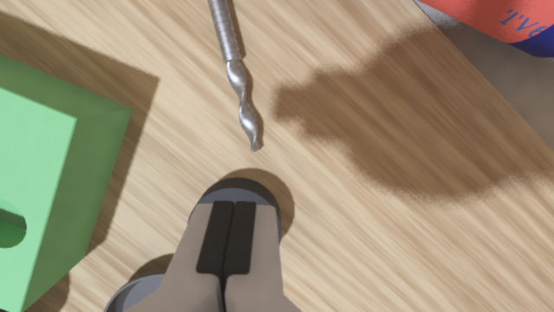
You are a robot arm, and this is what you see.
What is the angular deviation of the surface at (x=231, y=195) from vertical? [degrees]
90°.

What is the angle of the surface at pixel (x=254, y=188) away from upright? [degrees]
1°.

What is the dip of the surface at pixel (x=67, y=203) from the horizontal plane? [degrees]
90°.

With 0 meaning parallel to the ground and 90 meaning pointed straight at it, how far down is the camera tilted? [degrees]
77°.

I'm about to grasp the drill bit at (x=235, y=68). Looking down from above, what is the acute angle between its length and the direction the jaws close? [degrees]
75°.

